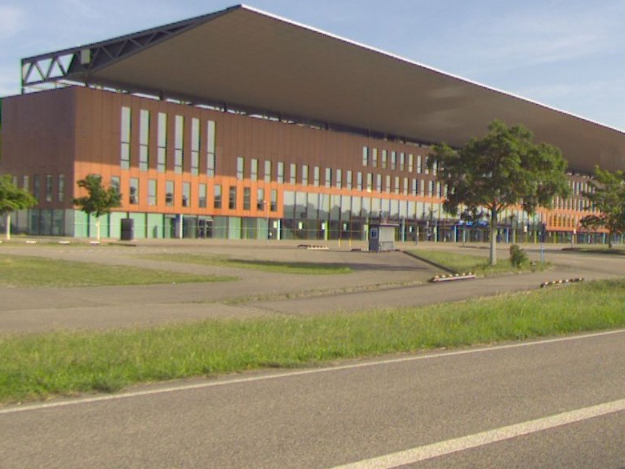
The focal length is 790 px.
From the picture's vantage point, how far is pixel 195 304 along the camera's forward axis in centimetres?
2630

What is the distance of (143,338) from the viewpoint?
12.6 metres

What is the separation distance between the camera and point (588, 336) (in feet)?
43.3

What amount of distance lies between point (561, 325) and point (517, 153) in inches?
1301

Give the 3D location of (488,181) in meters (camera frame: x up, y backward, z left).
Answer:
(3.05, -46.45, -10.48)

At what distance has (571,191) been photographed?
47.2m

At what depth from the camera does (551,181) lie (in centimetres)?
4732

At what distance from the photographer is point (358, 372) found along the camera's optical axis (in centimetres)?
953

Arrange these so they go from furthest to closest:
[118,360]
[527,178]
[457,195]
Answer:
[457,195], [527,178], [118,360]

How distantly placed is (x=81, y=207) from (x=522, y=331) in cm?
7125

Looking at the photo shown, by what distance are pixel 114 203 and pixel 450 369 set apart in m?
74.5

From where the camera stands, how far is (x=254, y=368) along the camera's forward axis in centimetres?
990

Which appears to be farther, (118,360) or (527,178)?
(527,178)

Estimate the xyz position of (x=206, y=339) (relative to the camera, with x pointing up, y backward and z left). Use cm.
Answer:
(-146, -1159, 149)

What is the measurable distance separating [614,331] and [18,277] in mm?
26687

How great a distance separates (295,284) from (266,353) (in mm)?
24736

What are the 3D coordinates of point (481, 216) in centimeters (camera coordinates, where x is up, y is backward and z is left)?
(117, -5216, -1128)

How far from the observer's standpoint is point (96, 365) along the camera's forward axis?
31.4ft

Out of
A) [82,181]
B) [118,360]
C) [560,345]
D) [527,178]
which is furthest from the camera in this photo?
[82,181]

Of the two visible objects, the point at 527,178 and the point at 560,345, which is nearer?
the point at 560,345

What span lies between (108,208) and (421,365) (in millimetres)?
73438

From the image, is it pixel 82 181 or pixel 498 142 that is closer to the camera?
pixel 498 142

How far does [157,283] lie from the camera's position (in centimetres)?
3338
